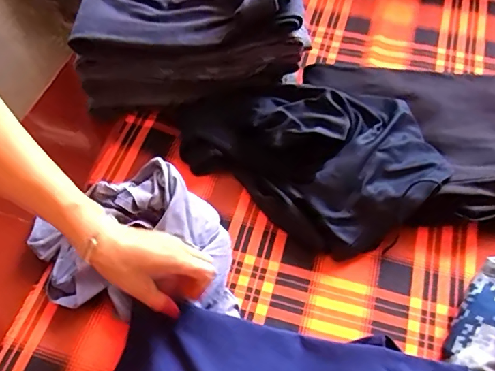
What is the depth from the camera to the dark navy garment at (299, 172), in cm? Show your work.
Edge pixels: (182, 160), (446, 160)
Physical size across the line of sight ≈ 36.8 cm
Apparent size = 446 - 182 = 264 px
Focal length ≈ 460 px
Depth = focal length * physical size / apparent size = 460 * 36.8 / 264 = 64.1 cm
